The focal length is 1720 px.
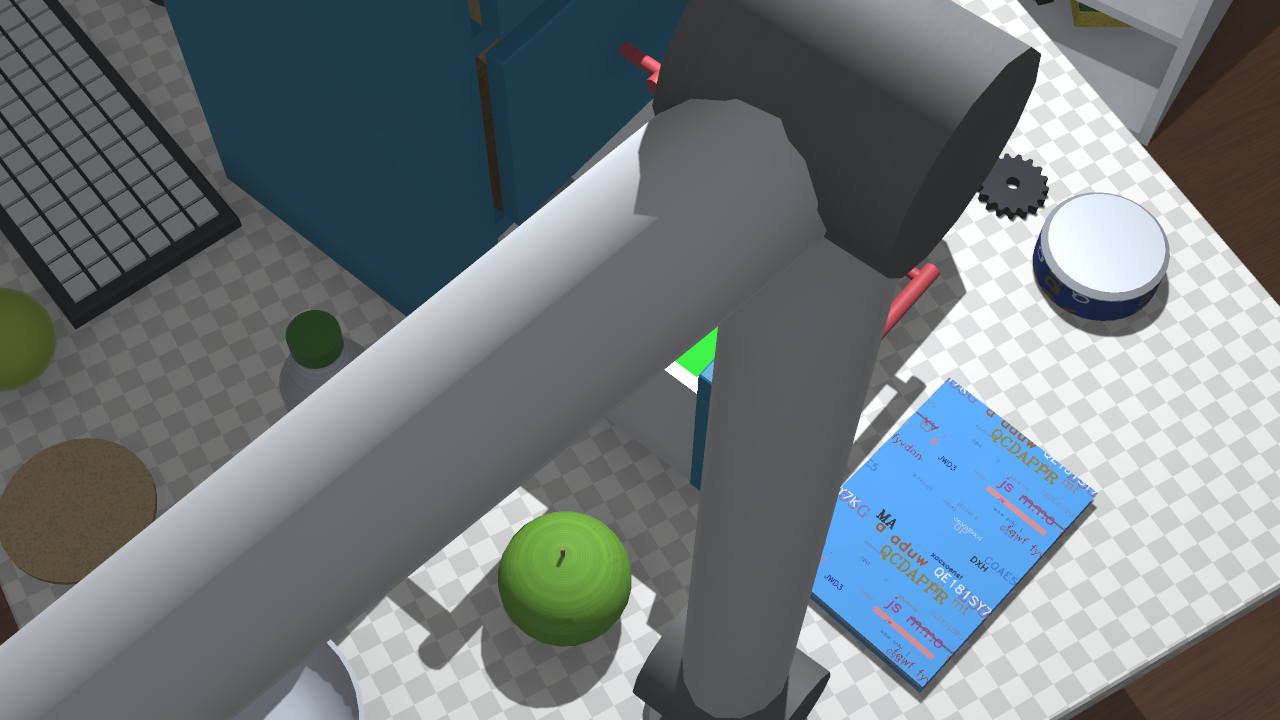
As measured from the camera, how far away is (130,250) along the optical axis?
1.147 meters

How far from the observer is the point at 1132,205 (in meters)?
1.148

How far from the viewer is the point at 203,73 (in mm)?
1075

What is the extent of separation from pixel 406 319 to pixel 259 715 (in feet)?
1.988

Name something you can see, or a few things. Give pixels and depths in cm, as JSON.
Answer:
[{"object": "book", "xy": [941, 531], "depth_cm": 106.1}, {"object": "coaster", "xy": [75, 508], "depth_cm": 107.2}]

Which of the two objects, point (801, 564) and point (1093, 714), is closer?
point (801, 564)

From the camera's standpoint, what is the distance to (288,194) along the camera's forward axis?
1.130 m

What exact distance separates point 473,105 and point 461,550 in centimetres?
32.0

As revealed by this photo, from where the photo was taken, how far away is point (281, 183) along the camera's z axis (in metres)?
1.124

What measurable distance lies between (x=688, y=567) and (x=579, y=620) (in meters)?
0.102

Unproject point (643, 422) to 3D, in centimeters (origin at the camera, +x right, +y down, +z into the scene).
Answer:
(0.2, 3.8, 105.5)

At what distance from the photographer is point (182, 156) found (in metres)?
1.187

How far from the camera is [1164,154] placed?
89.79 inches

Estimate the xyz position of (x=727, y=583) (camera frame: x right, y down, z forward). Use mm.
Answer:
(37, 95, 729)

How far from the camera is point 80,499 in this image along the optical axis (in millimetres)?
1075

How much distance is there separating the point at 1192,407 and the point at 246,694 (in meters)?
0.804

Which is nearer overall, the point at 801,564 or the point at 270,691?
the point at 801,564

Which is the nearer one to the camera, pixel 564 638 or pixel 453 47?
pixel 453 47
